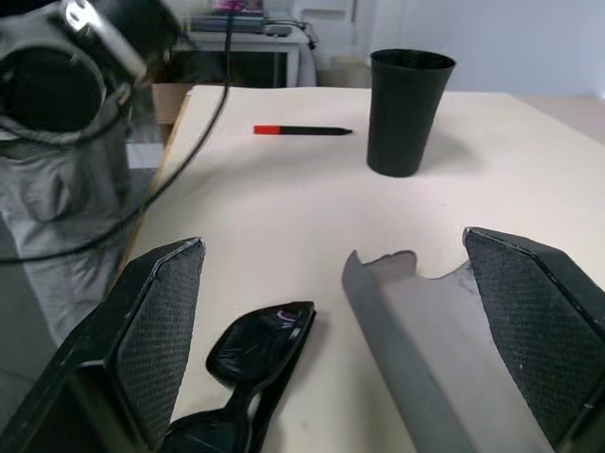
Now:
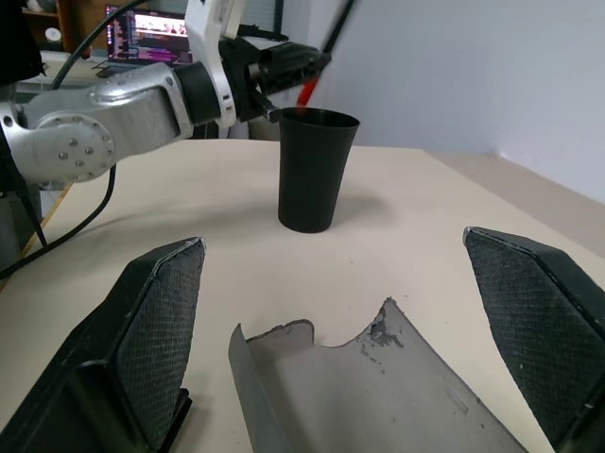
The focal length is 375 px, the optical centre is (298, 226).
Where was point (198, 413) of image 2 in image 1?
[319, 325]
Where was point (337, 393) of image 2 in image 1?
[439, 316]
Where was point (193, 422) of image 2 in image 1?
[316, 330]
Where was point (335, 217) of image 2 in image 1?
[423, 162]
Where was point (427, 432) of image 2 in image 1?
hidden
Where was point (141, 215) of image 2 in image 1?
[241, 159]
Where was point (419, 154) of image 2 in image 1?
[506, 99]
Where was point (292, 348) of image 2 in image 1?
[396, 277]
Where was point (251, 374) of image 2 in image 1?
[369, 292]
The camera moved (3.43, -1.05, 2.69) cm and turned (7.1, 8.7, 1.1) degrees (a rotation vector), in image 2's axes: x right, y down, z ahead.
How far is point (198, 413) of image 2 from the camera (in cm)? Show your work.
Match in image 1: (319, 325)
Lens distortion: small
Corrected for the turn = (319, 325) rotated by (-7.1, -8.7, -1.1) degrees = (264, 377)
Shift in x = 264 - 198 = 66 px
Pixels from centre = 264 - 298 = -34 px
Depth = (focal length * move right - pixels from centre * move ahead) / shift = (375 * 3.43 - (-34) * 2.69) / 66 = (1286.25 - (-91.46)) / 66 = 1377.71 / 66 = 20.9 cm
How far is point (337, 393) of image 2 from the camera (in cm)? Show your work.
Match in image 1: (439, 316)
Lens distortion: small
Corrected for the turn = (439, 316) rotated by (-7.1, -8.7, -1.1) degrees = (383, 359)
Shift in x = 383 - 337 = 46 px
Pixels from centre = 383 - 298 = 85 px
Depth = (focal length * move right - pixels from centre * move ahead) / shift = (375 * 3.43 - 85 * 2.69) / 46 = (1286.25 - 228.65) / 46 = 1057.6 / 46 = 23.0 cm
